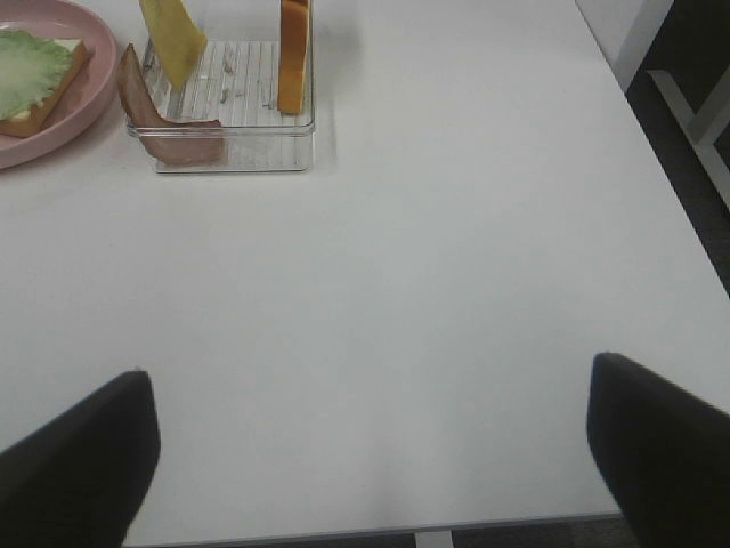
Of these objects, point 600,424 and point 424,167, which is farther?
point 424,167

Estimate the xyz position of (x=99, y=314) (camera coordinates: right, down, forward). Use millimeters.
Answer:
(-171, 39, 370)

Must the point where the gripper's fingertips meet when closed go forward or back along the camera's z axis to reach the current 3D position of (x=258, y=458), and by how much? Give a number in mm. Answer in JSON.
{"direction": "forward", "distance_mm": 203}

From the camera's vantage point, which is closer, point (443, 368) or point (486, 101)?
point (443, 368)

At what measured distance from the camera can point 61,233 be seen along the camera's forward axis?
1.331 ft

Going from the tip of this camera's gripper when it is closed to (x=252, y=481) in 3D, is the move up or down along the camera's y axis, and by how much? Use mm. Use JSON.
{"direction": "down", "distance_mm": 94}

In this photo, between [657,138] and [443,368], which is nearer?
[443,368]

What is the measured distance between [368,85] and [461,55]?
10.0 centimetres

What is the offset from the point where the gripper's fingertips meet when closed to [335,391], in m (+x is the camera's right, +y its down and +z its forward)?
(-0.018, 0.053, 0.227)

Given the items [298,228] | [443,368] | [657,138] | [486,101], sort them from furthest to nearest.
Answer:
[657,138]
[486,101]
[298,228]
[443,368]

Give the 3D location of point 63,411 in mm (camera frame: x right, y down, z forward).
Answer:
(-174, 91, 333)

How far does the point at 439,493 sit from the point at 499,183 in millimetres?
241

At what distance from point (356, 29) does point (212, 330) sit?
345mm

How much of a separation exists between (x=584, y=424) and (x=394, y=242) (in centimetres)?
17.1

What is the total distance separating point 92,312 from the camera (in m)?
0.371

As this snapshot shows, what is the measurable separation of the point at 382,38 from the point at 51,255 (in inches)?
13.87

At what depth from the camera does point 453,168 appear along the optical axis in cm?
46.0

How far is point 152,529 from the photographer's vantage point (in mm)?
301

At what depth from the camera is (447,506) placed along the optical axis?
1.027 feet

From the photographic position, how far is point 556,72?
537 mm

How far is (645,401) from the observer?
99mm

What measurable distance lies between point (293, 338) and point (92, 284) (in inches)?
5.52

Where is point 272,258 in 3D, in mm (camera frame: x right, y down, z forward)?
(-65, 4, 401)

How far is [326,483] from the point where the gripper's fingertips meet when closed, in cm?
22.0

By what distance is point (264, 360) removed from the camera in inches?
14.06

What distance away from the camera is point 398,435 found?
33.4 centimetres

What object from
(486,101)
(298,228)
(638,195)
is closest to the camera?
(298,228)
